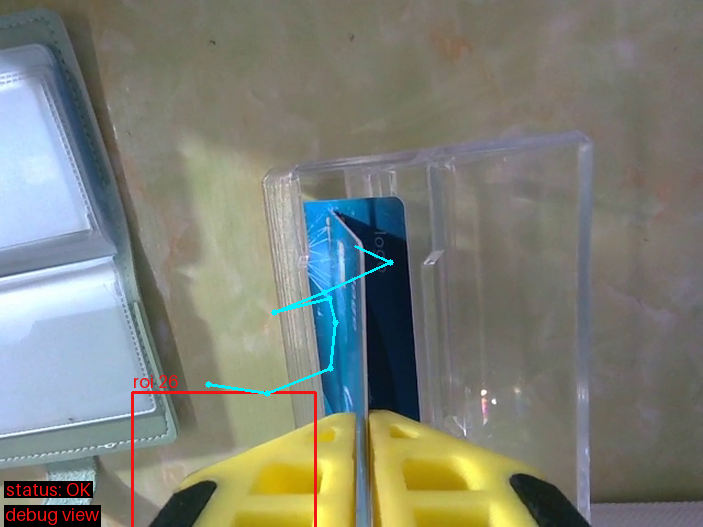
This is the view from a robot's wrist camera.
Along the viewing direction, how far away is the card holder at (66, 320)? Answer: In camera coordinates, the card holder at (66, 320) has a depth of 15.7 cm.
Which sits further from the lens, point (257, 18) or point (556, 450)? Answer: Measured from the camera, the farther of point (556, 450) and point (257, 18) is point (556, 450).
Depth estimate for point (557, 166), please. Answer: The camera is separated from point (557, 166) by 15.1 cm.
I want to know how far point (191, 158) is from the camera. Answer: The distance between the camera and point (191, 158) comes out to 15.3 cm.
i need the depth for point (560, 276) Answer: The z-distance from the camera to point (560, 276) is 15.8 cm.
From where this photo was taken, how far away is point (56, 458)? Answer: In this image, the depth of point (56, 458) is roughly 16.9 cm.
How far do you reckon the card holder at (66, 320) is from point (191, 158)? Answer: The segment joining the card holder at (66, 320) and point (191, 158) has a length of 7.6 cm.
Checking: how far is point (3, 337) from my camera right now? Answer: In camera coordinates, point (3, 337) has a depth of 15.9 cm.
